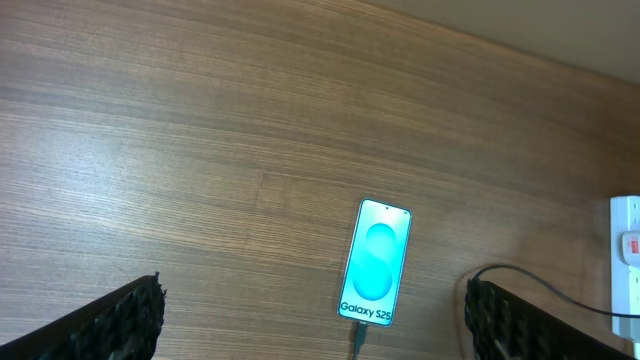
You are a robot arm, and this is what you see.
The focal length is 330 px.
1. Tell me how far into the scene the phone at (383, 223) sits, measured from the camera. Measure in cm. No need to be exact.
41 cm
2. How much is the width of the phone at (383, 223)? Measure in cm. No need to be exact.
7 cm
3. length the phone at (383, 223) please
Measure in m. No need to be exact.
0.15 m
